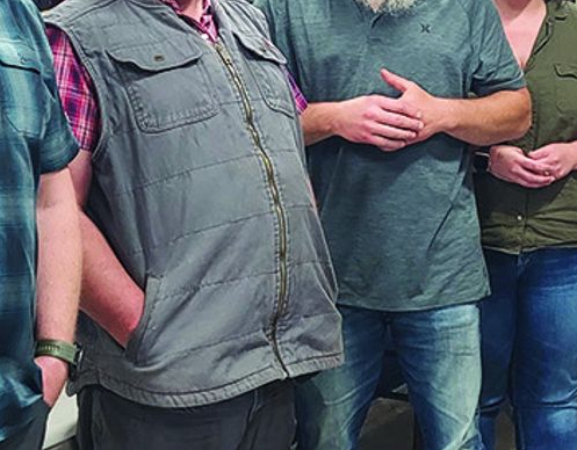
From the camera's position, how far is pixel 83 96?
185cm

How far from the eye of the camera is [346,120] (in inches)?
88.7

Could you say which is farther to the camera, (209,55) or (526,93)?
(526,93)

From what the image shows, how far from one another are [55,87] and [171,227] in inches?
11.7

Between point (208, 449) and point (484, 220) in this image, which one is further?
point (484, 220)

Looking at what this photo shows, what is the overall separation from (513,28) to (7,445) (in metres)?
1.46

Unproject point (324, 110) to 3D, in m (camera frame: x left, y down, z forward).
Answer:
(-0.06, -0.18, 2.28)

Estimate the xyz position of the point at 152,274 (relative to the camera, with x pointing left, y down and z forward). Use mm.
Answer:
(181, 66, 1872)

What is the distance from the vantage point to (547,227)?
2.55 metres

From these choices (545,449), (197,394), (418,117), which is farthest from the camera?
(545,449)

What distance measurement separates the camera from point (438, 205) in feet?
7.67

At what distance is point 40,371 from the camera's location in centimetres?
159

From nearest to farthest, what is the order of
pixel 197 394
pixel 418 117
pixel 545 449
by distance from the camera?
pixel 197 394
pixel 418 117
pixel 545 449

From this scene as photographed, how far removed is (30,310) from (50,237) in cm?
13

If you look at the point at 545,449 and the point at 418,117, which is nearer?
the point at 418,117

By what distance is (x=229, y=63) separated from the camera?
76.9 inches

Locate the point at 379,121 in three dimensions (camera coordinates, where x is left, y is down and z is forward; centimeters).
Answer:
(-14, -16, 224)

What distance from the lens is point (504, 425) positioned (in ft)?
12.8

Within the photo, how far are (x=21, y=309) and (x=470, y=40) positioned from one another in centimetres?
109

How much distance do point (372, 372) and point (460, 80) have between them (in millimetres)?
516

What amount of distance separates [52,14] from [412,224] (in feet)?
2.36

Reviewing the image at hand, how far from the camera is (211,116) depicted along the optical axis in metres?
1.90

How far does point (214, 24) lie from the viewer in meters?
2.00
